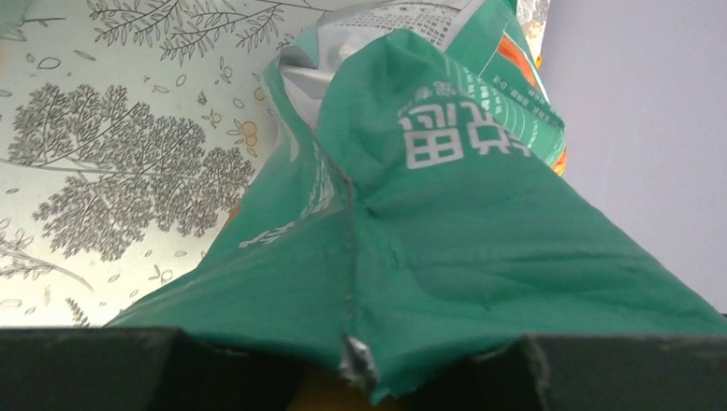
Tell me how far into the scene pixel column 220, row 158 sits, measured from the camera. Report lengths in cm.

Approximately 25.4cm

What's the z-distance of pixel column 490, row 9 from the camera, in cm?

Approximately 20.4cm

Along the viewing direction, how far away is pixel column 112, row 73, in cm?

Approximately 19.9cm

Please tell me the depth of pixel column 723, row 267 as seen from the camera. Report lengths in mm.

Approximately 562mm

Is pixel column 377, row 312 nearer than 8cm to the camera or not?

Yes

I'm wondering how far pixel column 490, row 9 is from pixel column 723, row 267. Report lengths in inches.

Approximately 23.8in

